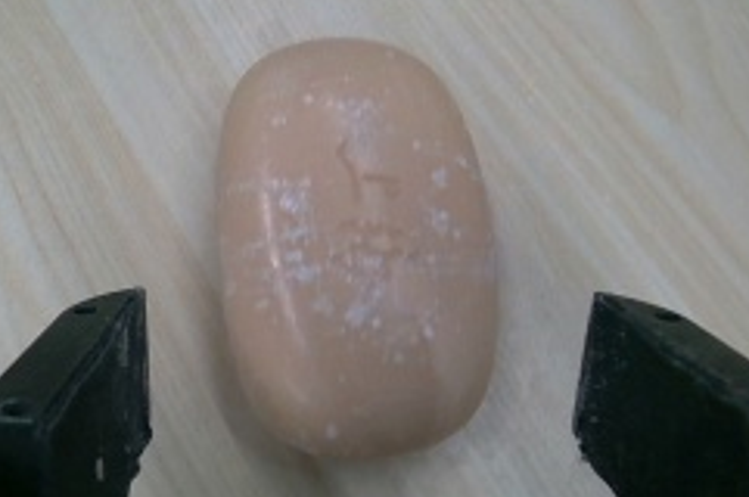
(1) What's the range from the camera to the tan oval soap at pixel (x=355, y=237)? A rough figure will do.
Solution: 13 centimetres
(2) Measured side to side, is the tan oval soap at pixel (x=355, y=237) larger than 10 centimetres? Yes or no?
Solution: No
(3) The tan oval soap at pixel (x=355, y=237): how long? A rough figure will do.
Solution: 9 centimetres
